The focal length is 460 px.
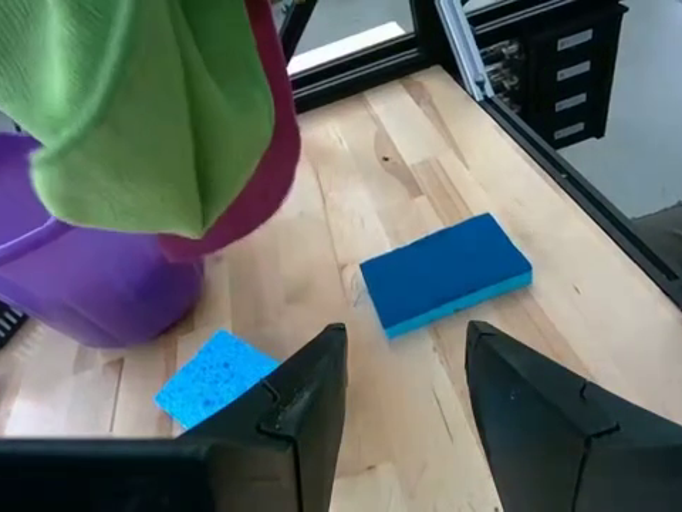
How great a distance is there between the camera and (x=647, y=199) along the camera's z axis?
4.335 feet

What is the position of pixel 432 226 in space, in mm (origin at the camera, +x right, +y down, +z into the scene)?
(73, -23, 362)

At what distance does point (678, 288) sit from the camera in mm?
262

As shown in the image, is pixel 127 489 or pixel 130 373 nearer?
pixel 127 489

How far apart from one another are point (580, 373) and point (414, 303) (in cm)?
10.5

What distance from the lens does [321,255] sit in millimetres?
376

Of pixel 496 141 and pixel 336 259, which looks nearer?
pixel 336 259

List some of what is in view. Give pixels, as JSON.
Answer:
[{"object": "magenta cloth", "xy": [280, 165]}]

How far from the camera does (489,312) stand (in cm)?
29.2

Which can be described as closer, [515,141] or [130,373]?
[130,373]

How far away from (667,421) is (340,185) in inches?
15.24

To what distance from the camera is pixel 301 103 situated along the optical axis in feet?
1.80

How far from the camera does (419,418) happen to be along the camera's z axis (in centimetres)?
25.8

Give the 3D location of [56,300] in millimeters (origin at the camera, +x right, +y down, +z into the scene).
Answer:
(-162, 26, 269)

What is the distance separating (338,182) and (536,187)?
176 millimetres

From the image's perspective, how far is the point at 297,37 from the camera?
0.48 metres

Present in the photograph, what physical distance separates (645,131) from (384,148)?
1.50m

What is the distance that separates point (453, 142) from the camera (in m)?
0.43
